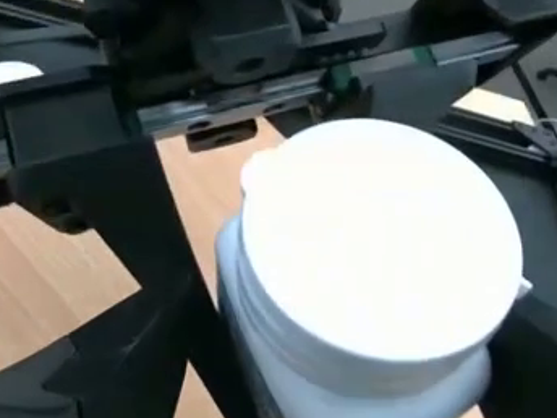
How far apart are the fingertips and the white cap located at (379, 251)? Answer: About 4.0 cm.
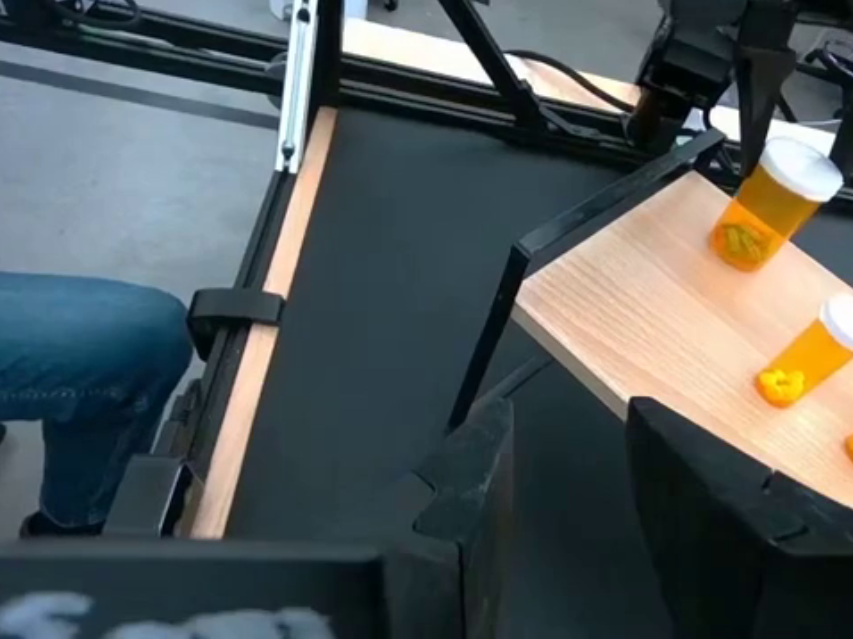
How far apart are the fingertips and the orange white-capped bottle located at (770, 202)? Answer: About 25.0 cm.
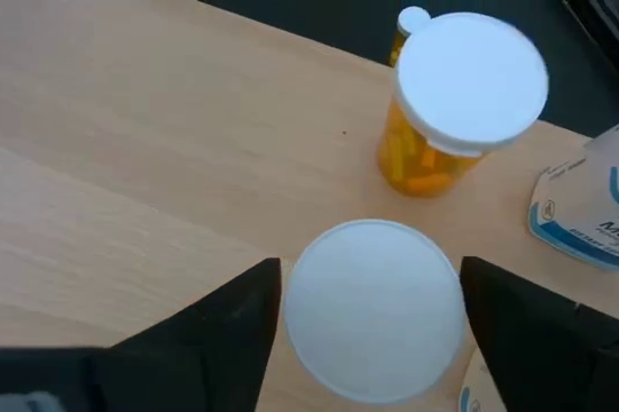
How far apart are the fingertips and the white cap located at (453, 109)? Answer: About 5.3 cm.
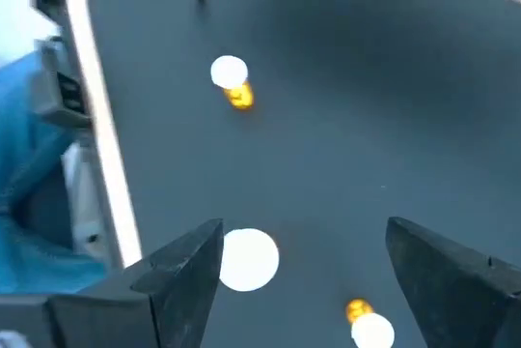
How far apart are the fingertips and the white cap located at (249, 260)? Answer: About 13.5 cm.
